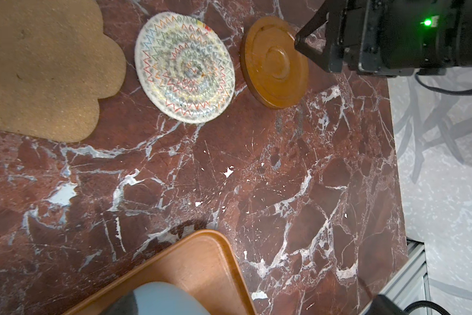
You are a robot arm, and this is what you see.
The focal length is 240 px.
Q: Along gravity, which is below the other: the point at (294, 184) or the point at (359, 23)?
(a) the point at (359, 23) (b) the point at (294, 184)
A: b
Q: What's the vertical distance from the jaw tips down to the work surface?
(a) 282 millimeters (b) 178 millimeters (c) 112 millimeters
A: b
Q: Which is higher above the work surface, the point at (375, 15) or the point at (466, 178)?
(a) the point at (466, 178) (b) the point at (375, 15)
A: b
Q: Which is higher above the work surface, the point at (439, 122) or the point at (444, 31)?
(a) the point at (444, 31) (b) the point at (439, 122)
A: a
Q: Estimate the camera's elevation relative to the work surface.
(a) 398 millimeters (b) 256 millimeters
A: b
